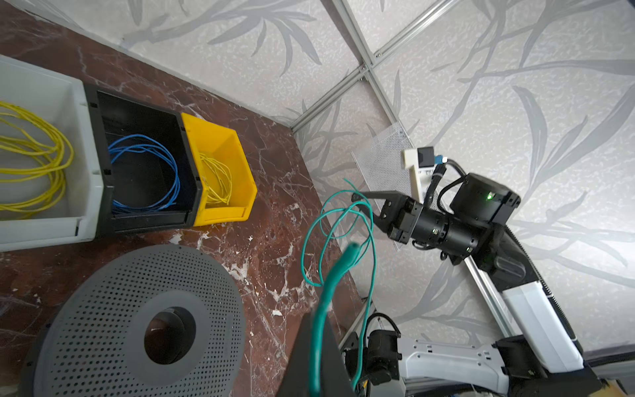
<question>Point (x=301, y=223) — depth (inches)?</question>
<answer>27.3 inches</answer>
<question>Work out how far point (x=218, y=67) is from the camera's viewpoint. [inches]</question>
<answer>23.7 inches</answer>
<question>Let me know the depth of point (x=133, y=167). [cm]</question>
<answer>36.1 centimetres</answer>
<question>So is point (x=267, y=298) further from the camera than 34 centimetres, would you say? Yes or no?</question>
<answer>Yes</answer>
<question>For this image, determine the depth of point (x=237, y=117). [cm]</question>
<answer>66.1 centimetres</answer>
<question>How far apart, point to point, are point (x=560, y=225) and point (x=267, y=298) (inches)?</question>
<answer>31.4 inches</answer>
